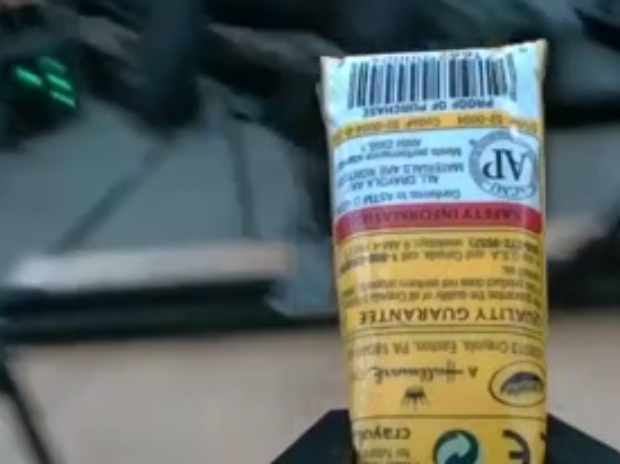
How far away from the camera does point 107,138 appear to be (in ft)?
14.41

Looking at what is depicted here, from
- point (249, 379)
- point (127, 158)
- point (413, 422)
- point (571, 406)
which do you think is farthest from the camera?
point (127, 158)

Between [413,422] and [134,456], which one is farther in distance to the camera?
[134,456]

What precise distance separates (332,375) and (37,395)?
0.740 ft

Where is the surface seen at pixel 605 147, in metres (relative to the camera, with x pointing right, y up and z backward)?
(0.378, 0.108, -0.919)

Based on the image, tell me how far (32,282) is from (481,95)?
0.69 meters

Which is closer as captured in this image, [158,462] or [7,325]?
[158,462]

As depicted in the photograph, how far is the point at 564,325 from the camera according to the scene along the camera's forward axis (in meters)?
0.53

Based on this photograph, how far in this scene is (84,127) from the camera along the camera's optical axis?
4.63 m

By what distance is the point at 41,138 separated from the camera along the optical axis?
4.61m

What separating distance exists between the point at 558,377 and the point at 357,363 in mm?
426

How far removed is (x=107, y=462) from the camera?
0.47 metres

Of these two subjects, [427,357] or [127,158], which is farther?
[127,158]

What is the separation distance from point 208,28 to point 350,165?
0.654ft

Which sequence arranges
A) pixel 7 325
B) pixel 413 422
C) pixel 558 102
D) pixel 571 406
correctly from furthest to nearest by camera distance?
pixel 558 102 → pixel 7 325 → pixel 571 406 → pixel 413 422

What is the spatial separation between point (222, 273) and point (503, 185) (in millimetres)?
590

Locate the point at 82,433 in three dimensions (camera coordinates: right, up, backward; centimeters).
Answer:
(-15.6, -13.9, -50.4)

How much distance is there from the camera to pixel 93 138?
443.8cm

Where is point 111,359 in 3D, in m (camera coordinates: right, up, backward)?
(-0.157, -0.103, -0.590)

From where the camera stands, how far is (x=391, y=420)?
88mm

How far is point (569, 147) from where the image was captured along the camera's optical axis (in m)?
0.93

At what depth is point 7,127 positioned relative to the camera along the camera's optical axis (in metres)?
4.57

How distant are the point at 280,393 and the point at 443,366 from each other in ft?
1.43
